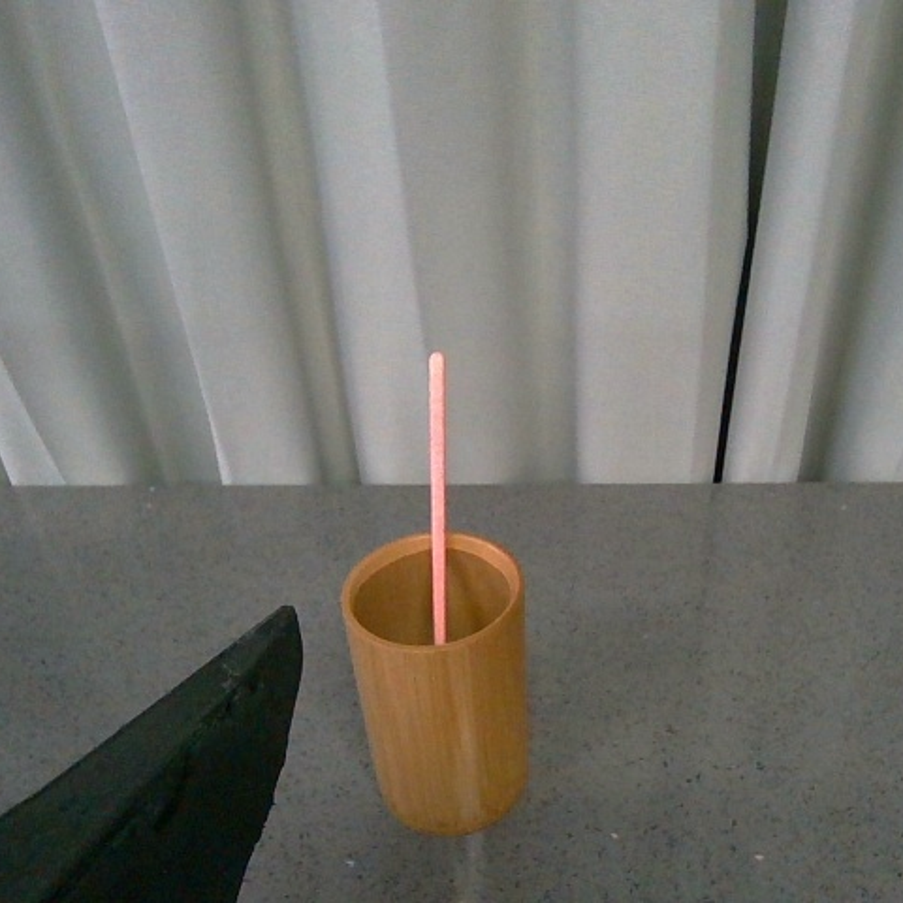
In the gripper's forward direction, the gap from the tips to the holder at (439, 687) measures 0.146 m.
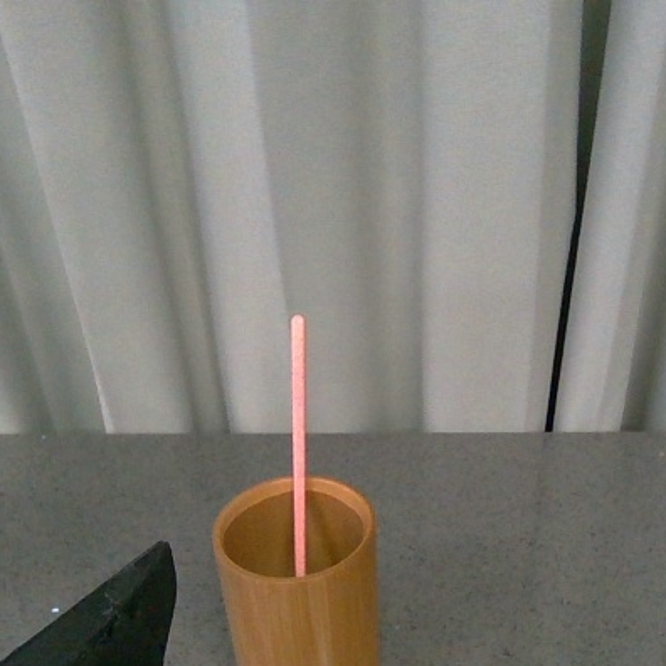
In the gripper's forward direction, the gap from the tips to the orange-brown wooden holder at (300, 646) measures 0.146 m.
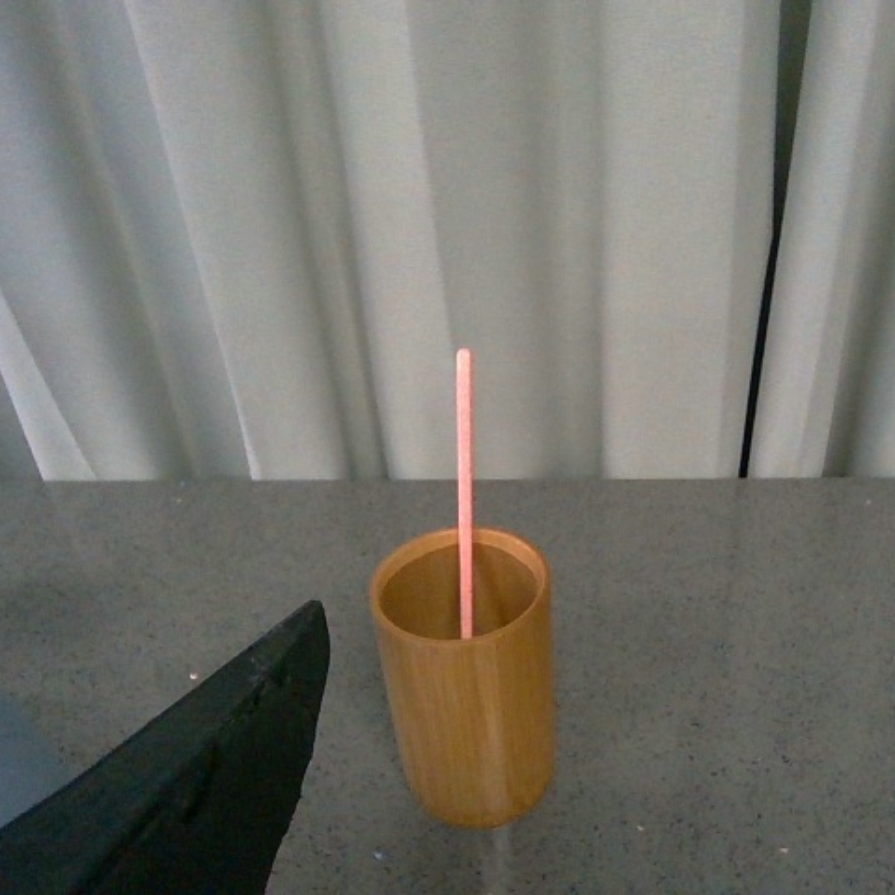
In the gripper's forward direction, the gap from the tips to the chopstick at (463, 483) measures 0.227 m.
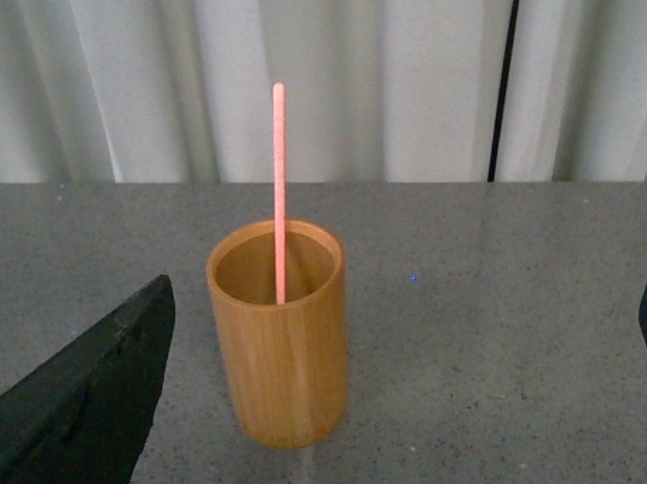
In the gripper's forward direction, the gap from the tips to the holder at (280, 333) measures 0.145 m.
